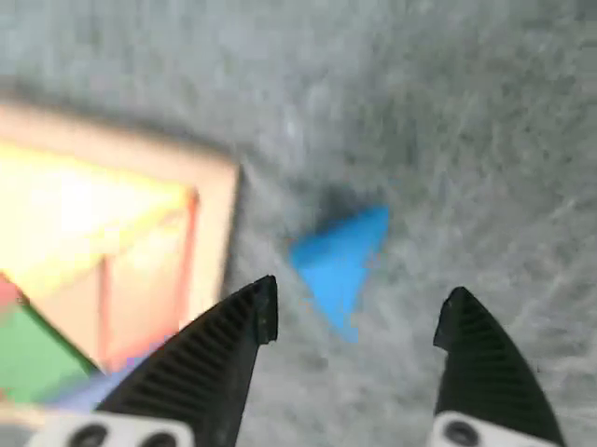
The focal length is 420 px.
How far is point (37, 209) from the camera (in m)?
0.133
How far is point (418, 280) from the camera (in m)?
0.147
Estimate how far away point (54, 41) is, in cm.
11.7
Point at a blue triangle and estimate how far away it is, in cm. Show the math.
Location: (330, 260)
Opposite edges: (291, 252), (365, 273)
Size in pixels = sqrt((365 - 291)^2 + (273 - 252)^2) = 77 px
True size ≈ 2.7 cm
Depth = focal length * true size / size in pixels = 420 * 2.7 / 77 = 14.7 cm
